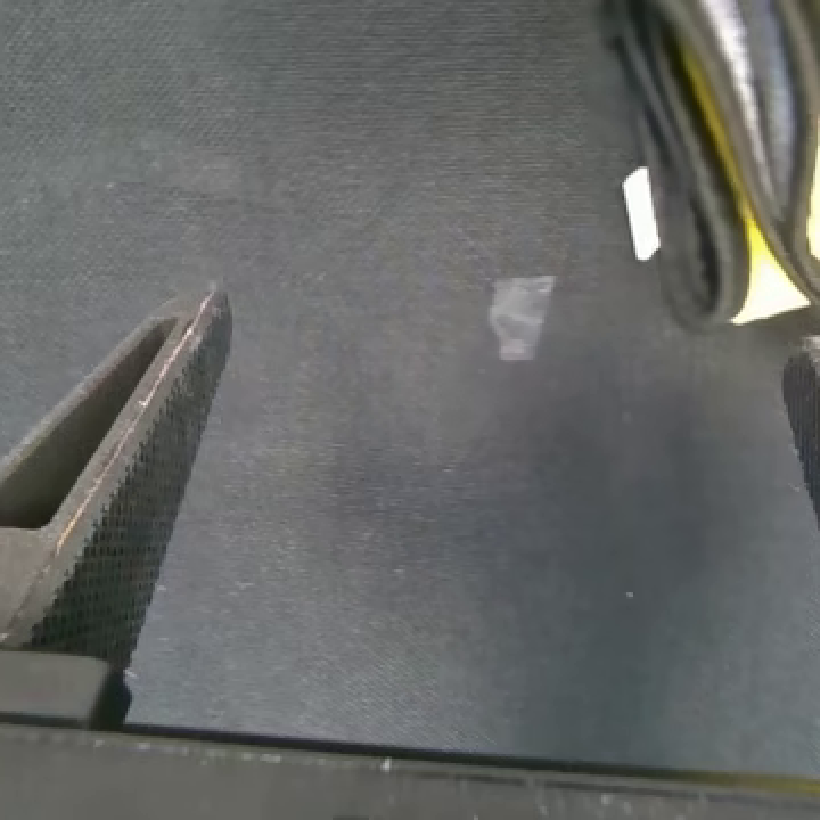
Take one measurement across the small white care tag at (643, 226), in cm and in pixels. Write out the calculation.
Real size ≈ 2.7 cm
Opposite edges: (634, 170), (648, 258)
Size in pixels = √((648 − 634)² + (258 − 170)²) = 89 px
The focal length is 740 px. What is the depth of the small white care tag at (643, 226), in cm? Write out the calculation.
Depth = focal length × real size ÷ size in pixels = 740 × 2.7 ÷ 89 = 22.4 cm
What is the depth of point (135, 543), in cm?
9.2
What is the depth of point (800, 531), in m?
0.251
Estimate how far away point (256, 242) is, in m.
0.209
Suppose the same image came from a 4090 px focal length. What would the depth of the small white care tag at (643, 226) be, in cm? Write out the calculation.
Depth = focal length × real size ÷ size in pixels = 4090 × 2.7 ÷ 89 = 124.1 cm
